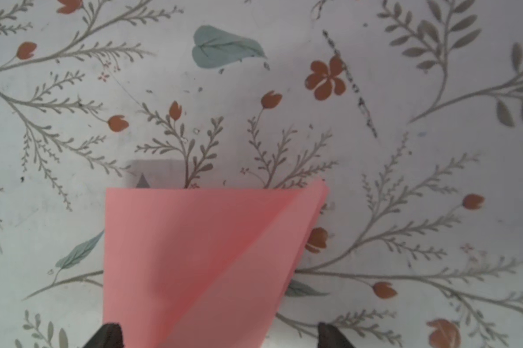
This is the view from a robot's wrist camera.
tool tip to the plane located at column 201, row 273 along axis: 2.7 cm
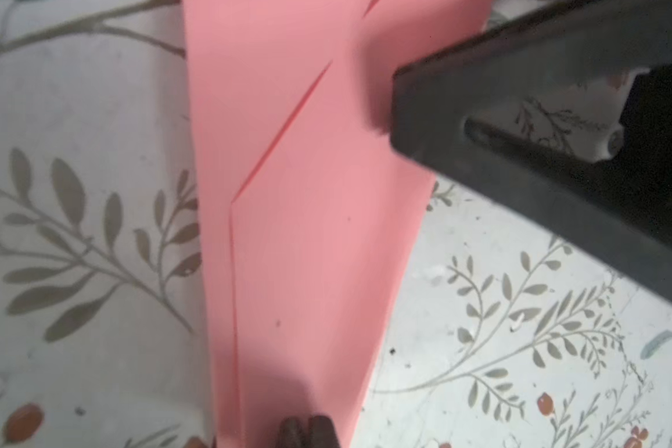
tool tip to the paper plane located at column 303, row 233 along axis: 1.7 cm
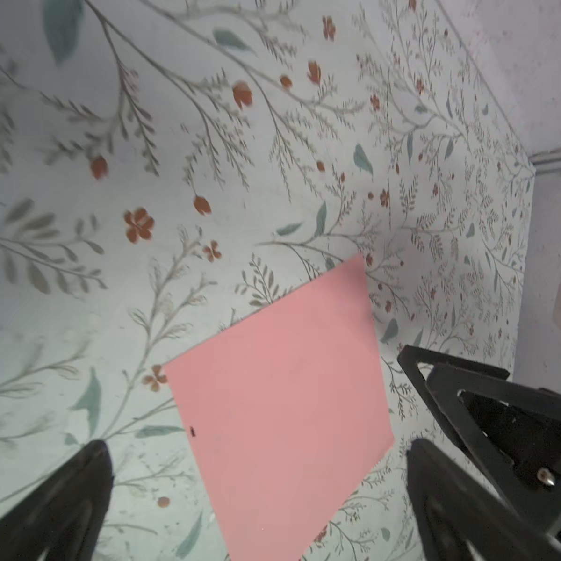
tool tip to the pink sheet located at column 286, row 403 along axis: 11.1 cm
